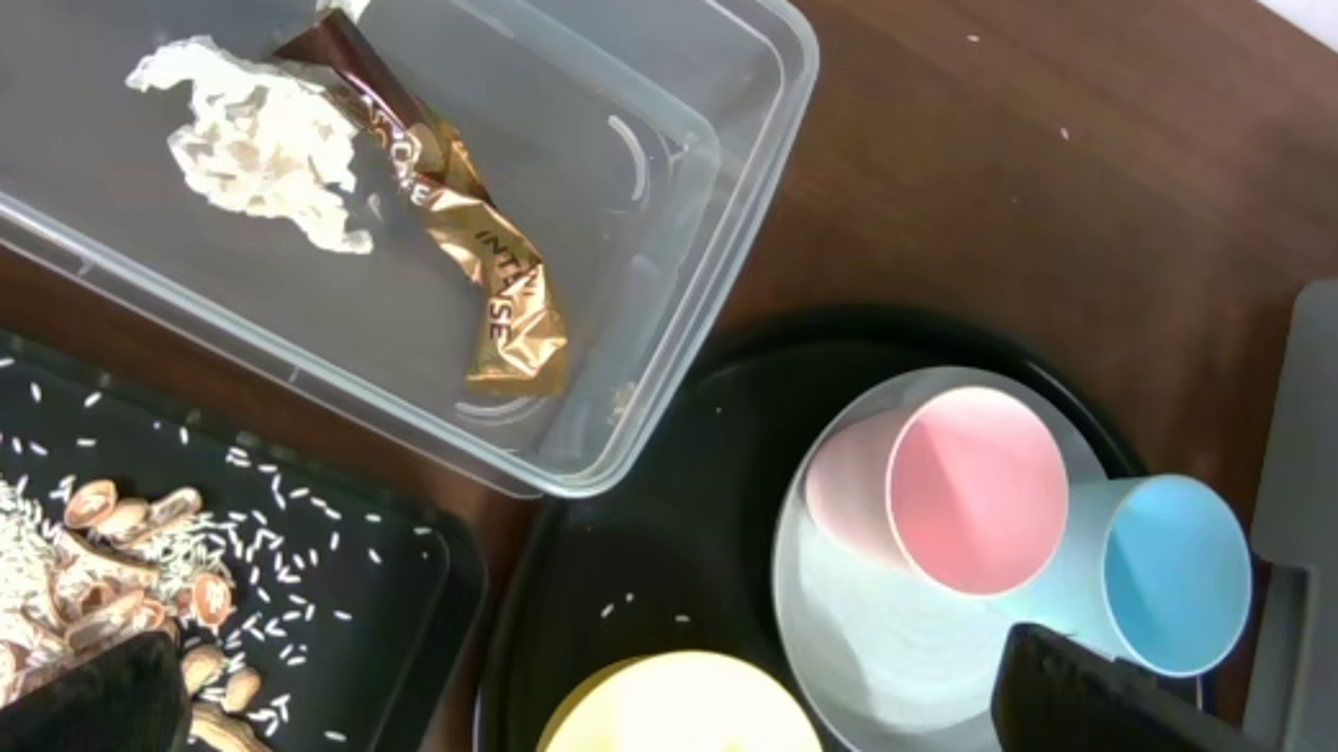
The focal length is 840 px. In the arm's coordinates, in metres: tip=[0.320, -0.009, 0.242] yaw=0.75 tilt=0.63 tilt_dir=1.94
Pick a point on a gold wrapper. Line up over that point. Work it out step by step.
Gold wrapper: pixel (520, 365)
Spot straight below the gripper: (429, 534)
Offset right in the image ≈ 0.031 m
Offset up in the image ≈ 0.067 m
Image right, in the arm's axes = (cos(yaw), sin(yaw)) = (cos(0.75), sin(0.75)) = (0.732, 0.682)
Image up, in the arm's axes = (-sin(yaw), cos(yaw)) = (-0.682, 0.732)
Move = offset right * image right + offset up * image up = 0.031 * (0.732, 0.682) + 0.067 * (-0.682, 0.732) = (-0.023, 0.070) m
Goal = tip + move = (0.320, -0.009) + (-0.023, 0.070) = (0.297, 0.061) m
Length of the move = sqrt((-0.023)^2 + 0.070^2) = 0.074 m
Already lined up (within 0.02 m)? 0.074 >= 0.02, so no
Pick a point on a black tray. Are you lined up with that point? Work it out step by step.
Black tray: pixel (371, 681)
Spot straight below the gripper: (429, 534)
Offset right in the image ≈ -0.021 m
Offset up in the image ≈ -0.057 m
Image right, in the arm's axes = (cos(yaw), sin(yaw)) = (cos(0.75), sin(0.75)) = (0.732, 0.682)
Image up, in the arm's axes = (-sin(yaw), cos(yaw)) = (-0.682, 0.732)
Move = offset right * image right + offset up * image up = -0.021 * (0.732, 0.682) + (-0.057) * (-0.682, 0.732) = (0.024, -0.056) m
Goal = tip + move = (0.320, -0.009) + (0.024, -0.056) = (0.344, -0.065) m
Length of the move = sqrt(0.024^2 + (-0.056)^2) = 0.061 m
Lined up (within 0.02 m)? 0.061 >= 0.02, so no
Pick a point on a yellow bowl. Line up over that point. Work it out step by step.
Yellow bowl: pixel (679, 748)
Spot straight below the gripper: (429, 534)
Offset right in the image ≈ 0.105 m
Offset up in the image ≈ -0.090 m
Image right, in the arm's axes = (cos(yaw), sin(yaw)) = (cos(0.75), sin(0.75)) = (0.732, 0.682)
Image up, in the arm's axes = (-sin(yaw), cos(yaw)) = (-0.682, 0.732)
Move = offset right * image right + offset up * image up = 0.105 * (0.732, 0.682) + (-0.090) * (-0.682, 0.732) = (0.138, 0.006) m
Goal = tip + move = (0.320, -0.009) + (0.138, 0.006) = (0.458, -0.003) m
Length of the move = sqrt(0.138^2 + 0.006^2) = 0.138 m
Already lined up (within 0.02 m)? 0.138 >= 0.02, so no
